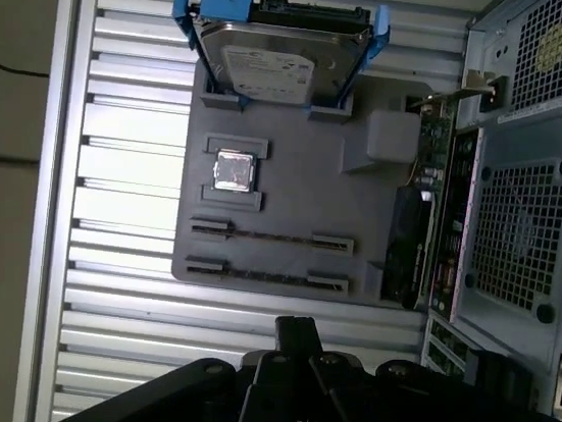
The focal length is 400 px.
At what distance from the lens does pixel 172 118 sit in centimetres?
36.8

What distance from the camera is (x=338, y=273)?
0.37 metres

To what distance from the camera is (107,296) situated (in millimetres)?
374

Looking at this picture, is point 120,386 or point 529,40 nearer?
point 529,40

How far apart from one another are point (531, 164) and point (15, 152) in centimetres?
128.0

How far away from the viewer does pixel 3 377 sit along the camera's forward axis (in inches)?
46.83

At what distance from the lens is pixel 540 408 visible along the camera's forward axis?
0.22 metres

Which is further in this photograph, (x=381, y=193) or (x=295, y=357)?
(x=381, y=193)

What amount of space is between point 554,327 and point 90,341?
1.206ft

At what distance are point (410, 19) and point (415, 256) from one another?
0.729 feet

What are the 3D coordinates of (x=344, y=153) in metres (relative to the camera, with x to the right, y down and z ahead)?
(0.057, -0.052, 0.363)

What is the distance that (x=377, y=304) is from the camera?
14.75 inches

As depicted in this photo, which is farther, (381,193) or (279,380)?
(381,193)

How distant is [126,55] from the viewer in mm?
365

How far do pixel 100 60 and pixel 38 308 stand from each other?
23.9cm

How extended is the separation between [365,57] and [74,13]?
28.6 cm

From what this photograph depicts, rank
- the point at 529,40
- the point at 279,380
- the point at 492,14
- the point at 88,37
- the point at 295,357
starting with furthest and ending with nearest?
1. the point at 88,37
2. the point at 492,14
3. the point at 529,40
4. the point at 295,357
5. the point at 279,380

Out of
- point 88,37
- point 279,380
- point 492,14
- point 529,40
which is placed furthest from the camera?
point 88,37

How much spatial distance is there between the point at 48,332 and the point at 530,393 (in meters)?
0.39

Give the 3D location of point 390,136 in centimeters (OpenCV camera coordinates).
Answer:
(6.2, -4.3, 23.1)

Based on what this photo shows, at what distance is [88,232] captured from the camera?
371mm

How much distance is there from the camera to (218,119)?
1.186 feet

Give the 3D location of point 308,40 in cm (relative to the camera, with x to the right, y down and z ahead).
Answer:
(1.5, -9.5, 22.4)
